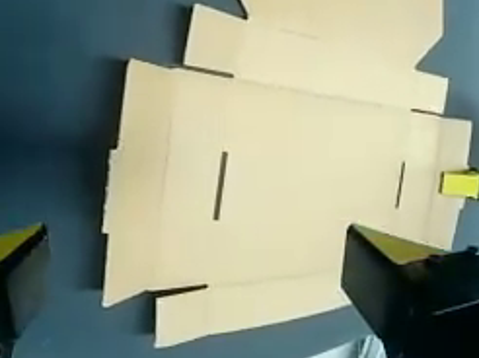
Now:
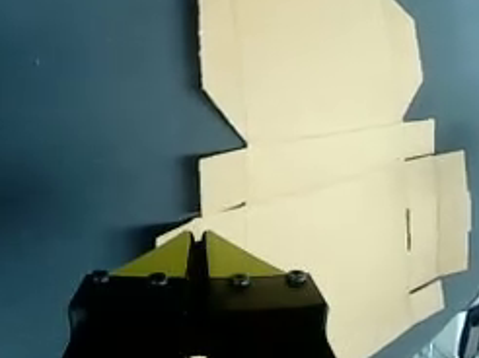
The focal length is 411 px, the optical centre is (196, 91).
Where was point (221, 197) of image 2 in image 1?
[208, 56]
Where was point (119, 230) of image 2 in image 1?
[98, 54]
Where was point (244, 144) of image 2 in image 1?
[245, 16]
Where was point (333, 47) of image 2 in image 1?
out of view
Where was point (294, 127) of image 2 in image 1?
[300, 23]
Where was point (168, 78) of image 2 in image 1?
out of view
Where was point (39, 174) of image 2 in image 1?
out of view
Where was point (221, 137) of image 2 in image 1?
out of view
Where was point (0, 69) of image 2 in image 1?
out of view
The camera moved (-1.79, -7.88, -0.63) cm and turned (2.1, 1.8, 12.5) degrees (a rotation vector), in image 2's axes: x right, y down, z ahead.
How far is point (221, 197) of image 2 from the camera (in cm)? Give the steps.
Same point in image 1: (208, 56)
Lens distortion: small
Without the rotation = (208, 56) rotated by (-2.1, -1.8, -12.5) degrees = (189, 71)
Disparity in y = 71 − 197 = -126 px
Pixels from centre = 71 − 91 = -20 px
Depth = (focal length × move down − pixels from centre × move ahead) ÷ disparity = (411 × (-7.88) − (-20) × (-0.63)) ÷ (-126) = (-3238.68 − 12.6) ÷ (-126) = -3251.28 ÷ (-126) = 25.8 cm
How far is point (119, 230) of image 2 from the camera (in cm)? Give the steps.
Same point in image 1: (98, 54)
Lens distortion: too large to triangulate
Depth by eye ≈ 22.1 cm
